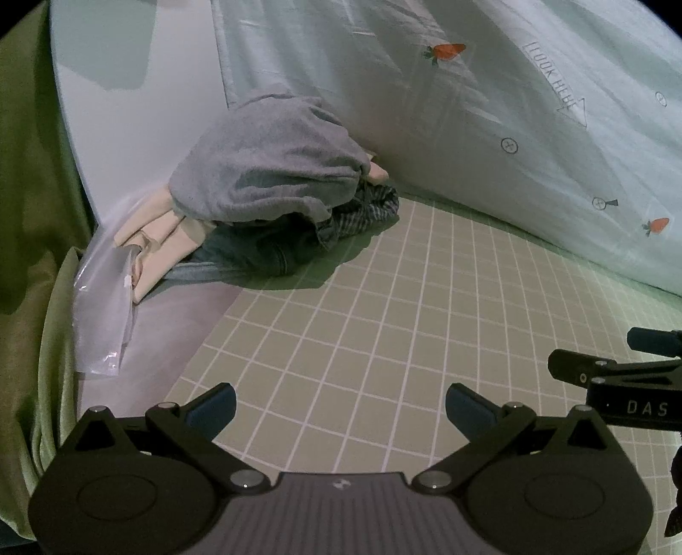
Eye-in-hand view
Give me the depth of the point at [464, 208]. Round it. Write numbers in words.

Sixty centimetres.

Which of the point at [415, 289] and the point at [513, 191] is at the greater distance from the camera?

The point at [513, 191].

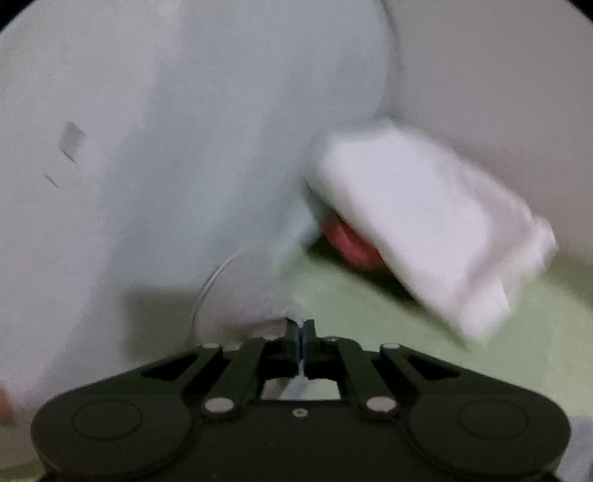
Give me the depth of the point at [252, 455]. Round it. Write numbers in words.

Four centimetres.

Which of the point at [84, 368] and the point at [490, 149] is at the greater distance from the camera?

The point at [490, 149].

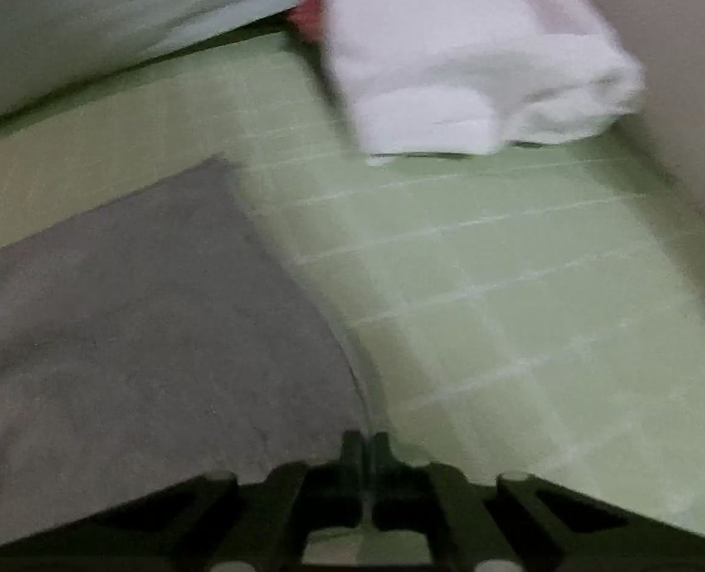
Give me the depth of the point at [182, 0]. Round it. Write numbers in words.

Thirty-seven centimetres.

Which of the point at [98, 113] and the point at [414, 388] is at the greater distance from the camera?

The point at [98, 113].

